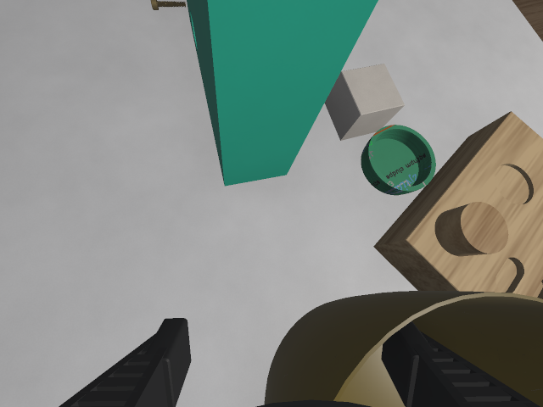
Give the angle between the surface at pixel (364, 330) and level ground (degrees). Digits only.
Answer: 89
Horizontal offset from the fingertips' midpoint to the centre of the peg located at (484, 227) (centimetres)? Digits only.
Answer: 15
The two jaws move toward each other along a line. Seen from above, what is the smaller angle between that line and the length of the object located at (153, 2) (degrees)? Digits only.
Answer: 9
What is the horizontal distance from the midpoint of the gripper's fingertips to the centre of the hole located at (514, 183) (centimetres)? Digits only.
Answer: 22
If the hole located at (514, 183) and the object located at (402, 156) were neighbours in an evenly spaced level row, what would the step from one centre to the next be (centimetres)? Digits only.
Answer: 8
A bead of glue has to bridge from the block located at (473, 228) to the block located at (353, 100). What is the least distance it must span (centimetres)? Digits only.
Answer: 7
